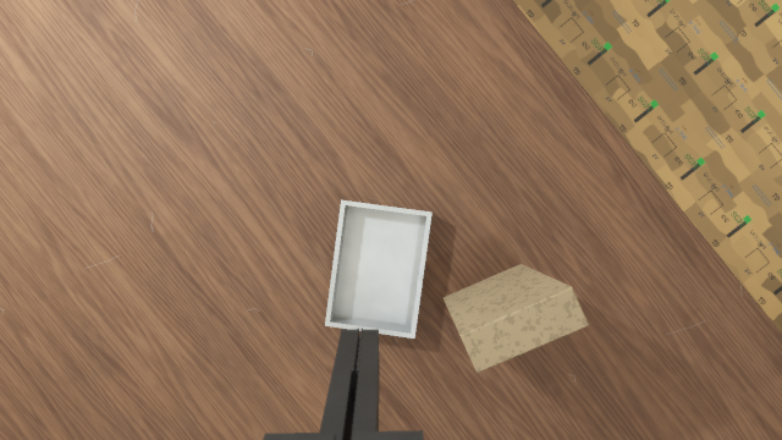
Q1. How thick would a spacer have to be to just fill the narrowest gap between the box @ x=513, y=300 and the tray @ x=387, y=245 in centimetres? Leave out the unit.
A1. 2

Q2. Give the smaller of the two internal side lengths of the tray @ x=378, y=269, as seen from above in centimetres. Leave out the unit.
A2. 6

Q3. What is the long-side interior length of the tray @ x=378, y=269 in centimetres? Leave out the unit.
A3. 9

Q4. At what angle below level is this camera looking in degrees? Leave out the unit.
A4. 88

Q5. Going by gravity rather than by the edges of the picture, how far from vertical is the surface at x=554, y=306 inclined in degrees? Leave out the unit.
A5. 90

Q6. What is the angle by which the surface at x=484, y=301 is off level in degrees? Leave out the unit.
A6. 90

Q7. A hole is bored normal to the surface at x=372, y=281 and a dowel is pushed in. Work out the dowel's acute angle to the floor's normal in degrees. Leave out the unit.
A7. 0

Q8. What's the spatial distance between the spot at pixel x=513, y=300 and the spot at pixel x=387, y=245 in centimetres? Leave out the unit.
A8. 11

